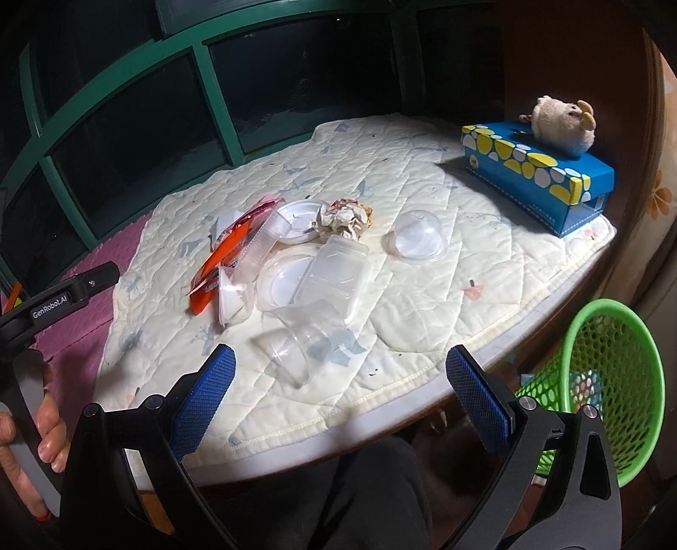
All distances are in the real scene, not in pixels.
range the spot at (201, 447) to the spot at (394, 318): 8.5 inches
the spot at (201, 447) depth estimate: 6.6 inches
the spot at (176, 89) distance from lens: 19.0 inches
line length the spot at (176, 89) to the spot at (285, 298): 27.6 inches
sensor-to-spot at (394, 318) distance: 9.1 inches
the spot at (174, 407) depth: 2.5 inches
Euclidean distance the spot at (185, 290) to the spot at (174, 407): 12.3 inches
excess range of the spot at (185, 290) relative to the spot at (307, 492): 4.3 inches
